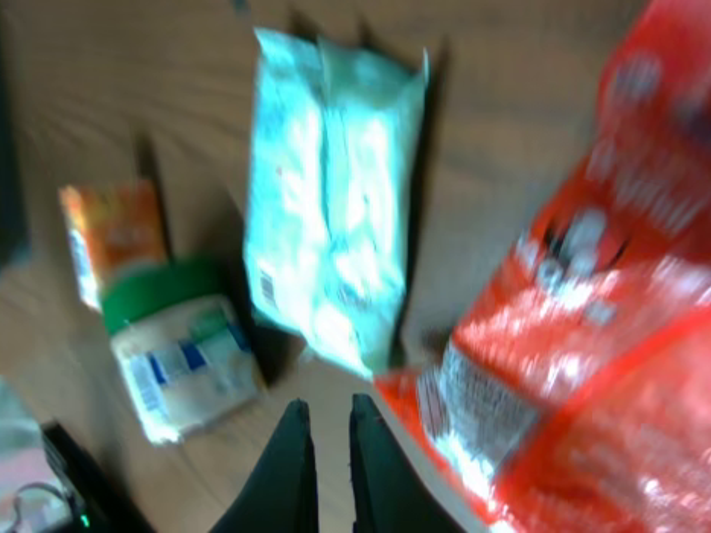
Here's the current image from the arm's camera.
> Which of the red snack bag at <609, 410> and the pale green packet at <340, 98> sits nearer to my fingertips? Use a full sentence.
Comparing the red snack bag at <609, 410> with the pale green packet at <340, 98>, the fingertips are nearer to the red snack bag.
> do i go right to grab the green-lidded jar at <180, 347>? Reply YES or NO.
NO
> Determine if the end effector, advanced 9 inches along its pointing direction, would still be short of the green-lidded jar at <180, 347>. Reply YES or NO.
NO
